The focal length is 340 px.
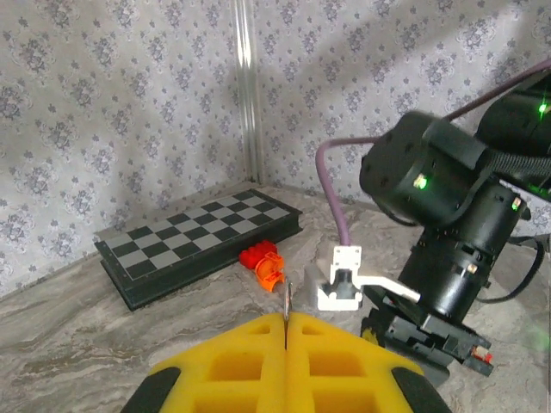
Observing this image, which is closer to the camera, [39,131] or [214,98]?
[39,131]

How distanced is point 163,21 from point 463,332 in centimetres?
77.0

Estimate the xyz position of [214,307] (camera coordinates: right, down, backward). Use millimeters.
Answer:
(-98, 151, -507)

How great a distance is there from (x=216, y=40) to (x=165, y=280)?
603mm

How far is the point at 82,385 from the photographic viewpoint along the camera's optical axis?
0.40 m

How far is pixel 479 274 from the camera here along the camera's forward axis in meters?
0.25

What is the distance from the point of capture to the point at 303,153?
36.25 inches

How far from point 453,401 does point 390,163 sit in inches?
11.40

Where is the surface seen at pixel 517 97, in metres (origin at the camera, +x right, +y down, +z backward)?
(0.180, -0.083, -0.252)

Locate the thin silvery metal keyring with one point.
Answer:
[287, 303]

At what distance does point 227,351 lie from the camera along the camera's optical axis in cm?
7.1

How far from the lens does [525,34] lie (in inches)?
22.28

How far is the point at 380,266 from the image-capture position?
579 mm

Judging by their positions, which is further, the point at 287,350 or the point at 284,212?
the point at 284,212

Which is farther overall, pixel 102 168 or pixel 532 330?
pixel 102 168

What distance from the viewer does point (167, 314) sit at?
1.634 ft

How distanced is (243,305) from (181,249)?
153 mm

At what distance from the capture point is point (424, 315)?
22.6cm
